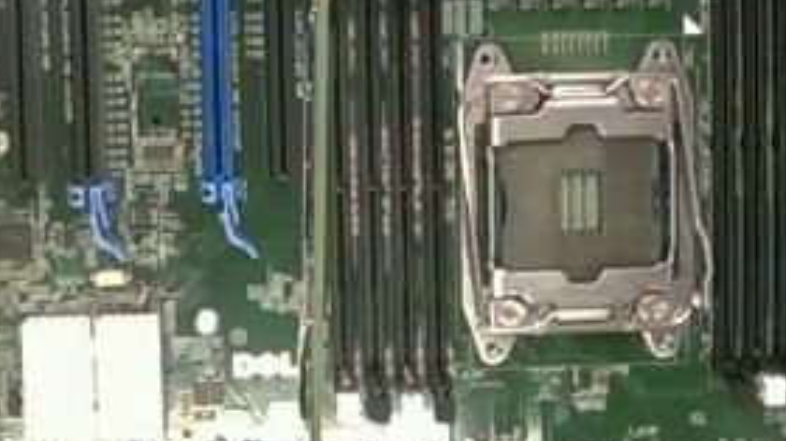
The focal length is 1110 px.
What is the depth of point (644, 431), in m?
0.362
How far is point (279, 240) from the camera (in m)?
0.358
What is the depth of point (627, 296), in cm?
35.6
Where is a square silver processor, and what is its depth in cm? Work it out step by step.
Location: (585, 228)
Endpoints: (581, 75), (586, 330)
Span in the image = sqrt((586 - 581)^2 + (330 - 75)^2) = 255 px
Physical span ≈ 8.2 cm
Depth = focal length * physical span / span in the image = 1110 * 8.2 / 255 = 35.7 cm
